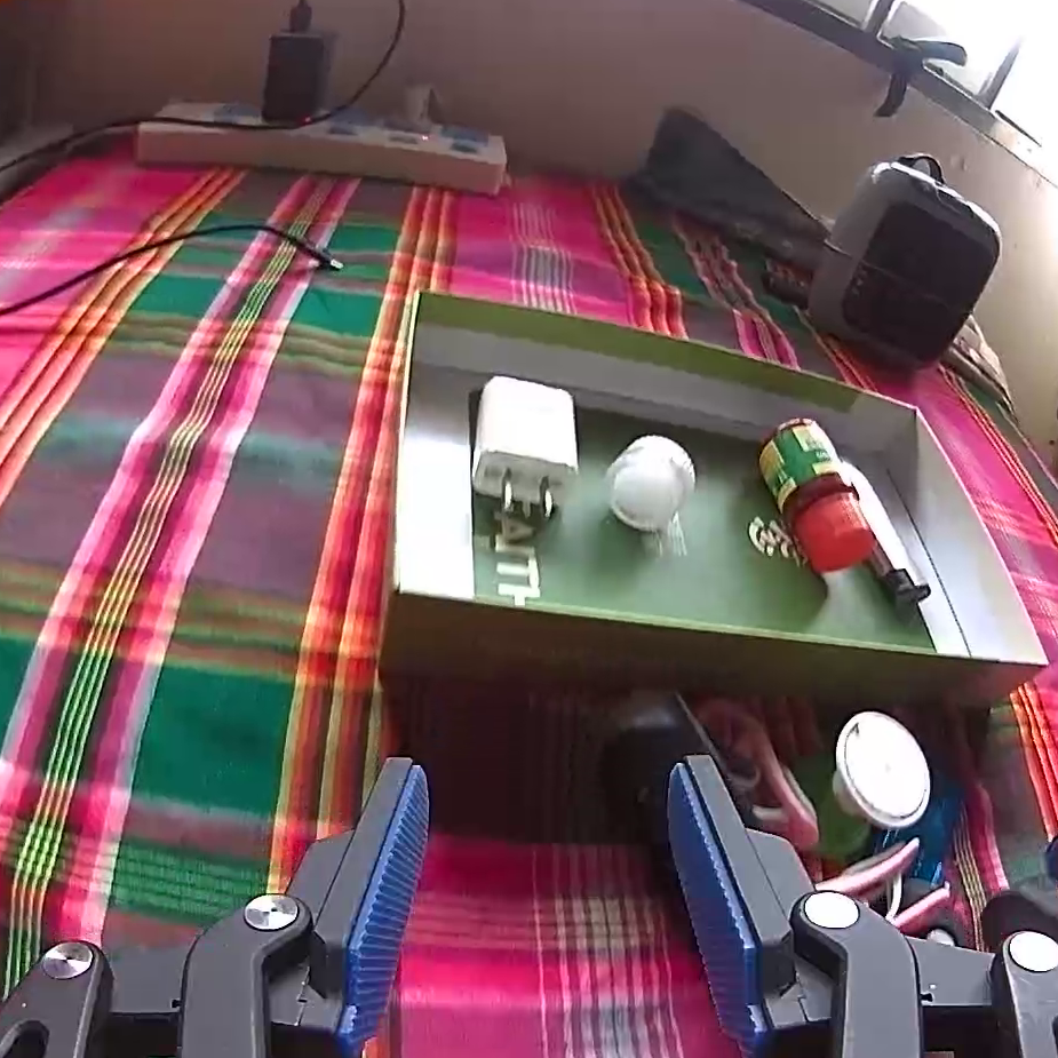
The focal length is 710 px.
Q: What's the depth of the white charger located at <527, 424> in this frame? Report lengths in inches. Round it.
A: 9 in
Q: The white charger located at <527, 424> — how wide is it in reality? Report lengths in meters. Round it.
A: 0.03 m
